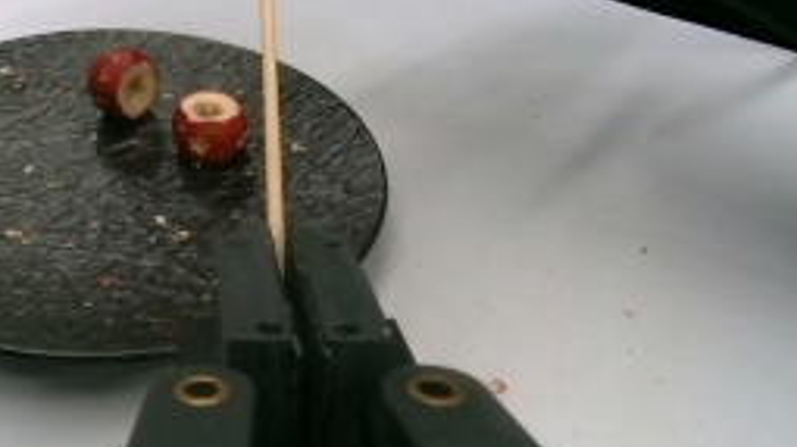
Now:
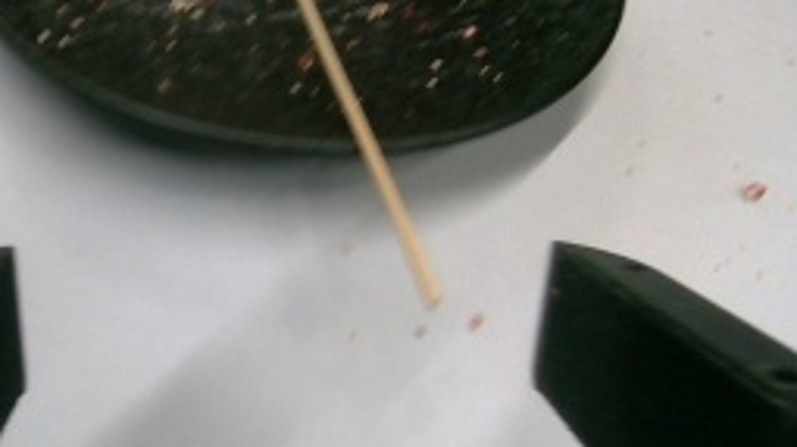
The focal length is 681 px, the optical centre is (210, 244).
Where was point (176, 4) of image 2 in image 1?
[9, 232]
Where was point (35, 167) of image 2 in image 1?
out of view
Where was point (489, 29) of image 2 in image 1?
hidden
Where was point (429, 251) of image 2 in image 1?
hidden
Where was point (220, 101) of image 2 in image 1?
[16, 317]
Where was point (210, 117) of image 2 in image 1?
[1, 331]
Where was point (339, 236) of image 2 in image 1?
[117, 432]
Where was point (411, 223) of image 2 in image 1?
hidden
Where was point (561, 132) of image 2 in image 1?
hidden
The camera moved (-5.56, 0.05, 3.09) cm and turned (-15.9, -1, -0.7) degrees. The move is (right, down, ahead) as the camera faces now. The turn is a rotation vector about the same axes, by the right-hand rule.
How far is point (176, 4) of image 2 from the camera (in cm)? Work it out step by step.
Match in image 1: (9, 232)
Lens distortion: small
Corrected for the turn = (9, 232) rotated by (15.9, 1, 0.7) degrees = (14, 35)
Shift in x = 14 - 176 = -162 px
Pixels from centre = 14 - 210 = -196 px
Depth = (focal length * move right - pixels from centre * move ahead) / shift = (681 * (-5.56) - (-196) * 3.09) / (-162) = (-3786.36 - (-605.64)) / (-162) = -3180.72 / (-162) = 19.6 cm
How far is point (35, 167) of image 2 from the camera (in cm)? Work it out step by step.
Match in image 1: out of view, so can't triangulate
Estimated depth: about 17.7 cm
